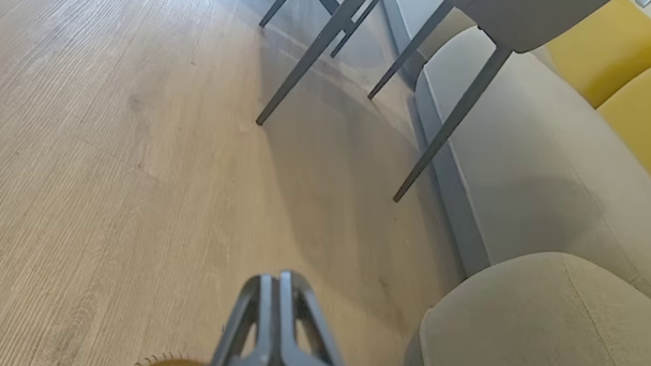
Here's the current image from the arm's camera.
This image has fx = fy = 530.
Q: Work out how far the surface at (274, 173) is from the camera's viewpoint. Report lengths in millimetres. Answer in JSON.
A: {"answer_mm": 1019}
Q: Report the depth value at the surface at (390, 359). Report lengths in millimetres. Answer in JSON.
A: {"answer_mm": 850}
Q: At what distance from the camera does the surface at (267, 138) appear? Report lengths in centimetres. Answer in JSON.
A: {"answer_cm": 109.0}
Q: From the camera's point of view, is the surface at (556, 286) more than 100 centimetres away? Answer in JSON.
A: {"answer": false}
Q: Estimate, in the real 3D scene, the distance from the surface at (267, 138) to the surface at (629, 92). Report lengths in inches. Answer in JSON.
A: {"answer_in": 58.7}
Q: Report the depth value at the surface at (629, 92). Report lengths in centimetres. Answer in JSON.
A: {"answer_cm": 194.8}
